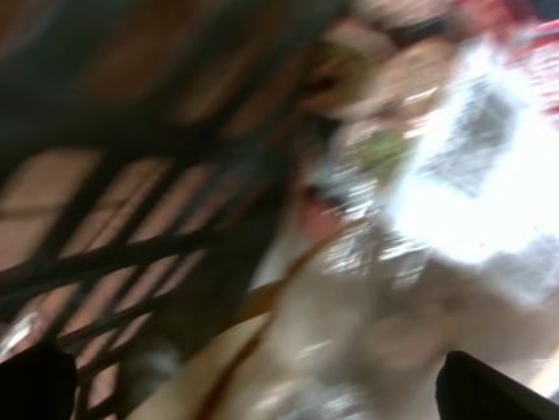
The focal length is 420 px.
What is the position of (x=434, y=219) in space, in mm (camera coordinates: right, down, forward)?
(30, 2, 84)

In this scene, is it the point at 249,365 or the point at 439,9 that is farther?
the point at 249,365

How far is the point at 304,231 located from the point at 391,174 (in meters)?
0.022

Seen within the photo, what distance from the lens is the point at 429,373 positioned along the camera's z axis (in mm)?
106

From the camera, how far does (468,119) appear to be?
3.30 inches

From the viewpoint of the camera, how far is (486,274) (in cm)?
9.0

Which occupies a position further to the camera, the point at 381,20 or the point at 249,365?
the point at 249,365

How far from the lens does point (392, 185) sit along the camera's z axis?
0.273 feet

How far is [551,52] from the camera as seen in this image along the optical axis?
93 millimetres

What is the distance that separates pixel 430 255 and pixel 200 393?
6.9cm

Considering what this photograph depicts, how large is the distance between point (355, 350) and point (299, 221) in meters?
0.033

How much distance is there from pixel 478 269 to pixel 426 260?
1.1 centimetres

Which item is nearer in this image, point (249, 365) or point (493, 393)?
point (493, 393)

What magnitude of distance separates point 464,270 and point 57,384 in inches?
3.60

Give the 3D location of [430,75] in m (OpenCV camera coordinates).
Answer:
(0.028, -0.025, 0.082)

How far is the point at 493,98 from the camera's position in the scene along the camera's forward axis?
0.281ft

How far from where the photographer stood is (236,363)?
108 mm

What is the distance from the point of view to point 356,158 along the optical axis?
0.276 ft

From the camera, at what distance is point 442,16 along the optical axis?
8.3 centimetres

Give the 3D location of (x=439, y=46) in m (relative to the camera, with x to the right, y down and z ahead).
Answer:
(0.030, -0.031, 0.083)

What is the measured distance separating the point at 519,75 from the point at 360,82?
0.033 metres
